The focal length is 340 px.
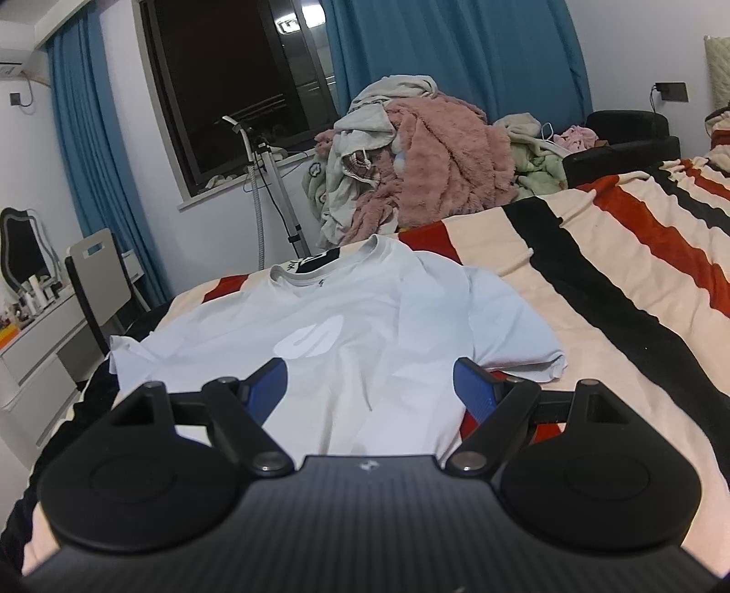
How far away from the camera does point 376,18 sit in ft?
4.126

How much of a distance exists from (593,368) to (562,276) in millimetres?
175

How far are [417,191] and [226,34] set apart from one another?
1.444m

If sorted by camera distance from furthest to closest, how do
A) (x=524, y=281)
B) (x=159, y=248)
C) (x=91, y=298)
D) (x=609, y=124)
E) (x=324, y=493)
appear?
(x=159, y=248), (x=609, y=124), (x=91, y=298), (x=524, y=281), (x=324, y=493)

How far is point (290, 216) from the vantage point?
4.637ft

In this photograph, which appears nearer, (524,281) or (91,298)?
(524,281)

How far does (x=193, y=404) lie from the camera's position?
0.078 m

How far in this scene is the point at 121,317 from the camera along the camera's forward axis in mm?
1489

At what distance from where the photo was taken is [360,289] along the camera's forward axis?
485 millimetres

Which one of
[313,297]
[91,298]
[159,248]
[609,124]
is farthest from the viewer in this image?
[159,248]

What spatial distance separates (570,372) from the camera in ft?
0.897

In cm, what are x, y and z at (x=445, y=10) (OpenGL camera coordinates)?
(36.9, 135.6, -125.2)

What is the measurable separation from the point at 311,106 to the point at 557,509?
1858 mm

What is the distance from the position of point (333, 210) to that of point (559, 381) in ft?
3.617

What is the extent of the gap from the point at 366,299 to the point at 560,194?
1.504ft

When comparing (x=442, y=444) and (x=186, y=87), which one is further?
(x=186, y=87)

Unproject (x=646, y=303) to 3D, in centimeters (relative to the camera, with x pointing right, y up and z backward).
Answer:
(32.1, -2.3, -30.0)

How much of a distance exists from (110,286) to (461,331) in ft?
4.672

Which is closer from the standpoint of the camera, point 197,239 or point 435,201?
point 435,201

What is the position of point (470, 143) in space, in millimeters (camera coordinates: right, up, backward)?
(335, 475, -1055)

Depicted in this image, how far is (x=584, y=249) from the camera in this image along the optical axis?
1.436 ft

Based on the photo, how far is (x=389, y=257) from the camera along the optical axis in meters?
0.538

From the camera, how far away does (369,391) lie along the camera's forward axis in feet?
0.982
